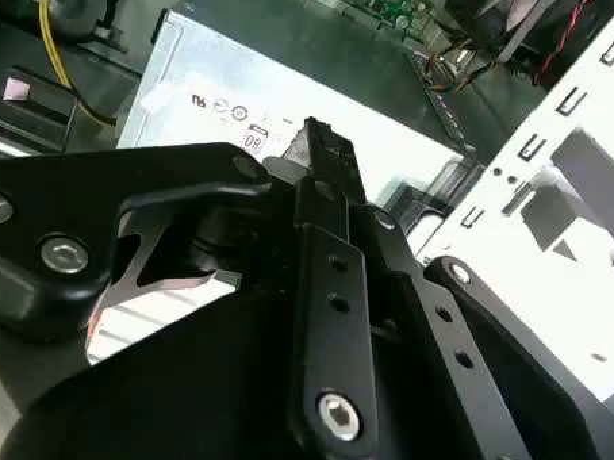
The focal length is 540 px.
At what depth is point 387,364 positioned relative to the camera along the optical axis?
0.09 meters

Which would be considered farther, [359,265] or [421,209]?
[421,209]

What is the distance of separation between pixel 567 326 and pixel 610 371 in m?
0.09

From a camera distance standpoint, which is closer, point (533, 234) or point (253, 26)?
point (253, 26)

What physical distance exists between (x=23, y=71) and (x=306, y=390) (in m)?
0.20

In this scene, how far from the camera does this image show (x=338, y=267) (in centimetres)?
9.9

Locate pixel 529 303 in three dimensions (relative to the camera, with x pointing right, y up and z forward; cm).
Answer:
(19.8, -6.5, 49.2)

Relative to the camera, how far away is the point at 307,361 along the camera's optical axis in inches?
2.84

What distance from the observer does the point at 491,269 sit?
468mm

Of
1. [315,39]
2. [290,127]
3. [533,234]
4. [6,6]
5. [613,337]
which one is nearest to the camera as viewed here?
[290,127]

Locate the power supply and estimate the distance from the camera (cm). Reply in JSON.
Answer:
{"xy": [296, 45], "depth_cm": 23.4}

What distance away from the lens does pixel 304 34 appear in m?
0.26

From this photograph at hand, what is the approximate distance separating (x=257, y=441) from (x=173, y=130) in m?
0.17

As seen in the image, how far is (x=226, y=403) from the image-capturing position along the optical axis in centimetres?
7.1

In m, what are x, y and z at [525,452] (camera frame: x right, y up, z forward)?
(0.029, -0.030, 0.076)

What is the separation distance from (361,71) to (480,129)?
6.3cm

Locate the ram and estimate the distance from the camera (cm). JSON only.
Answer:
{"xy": [326, 148], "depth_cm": 15.1}

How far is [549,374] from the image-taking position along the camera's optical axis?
102mm

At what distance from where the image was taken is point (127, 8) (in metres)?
0.33
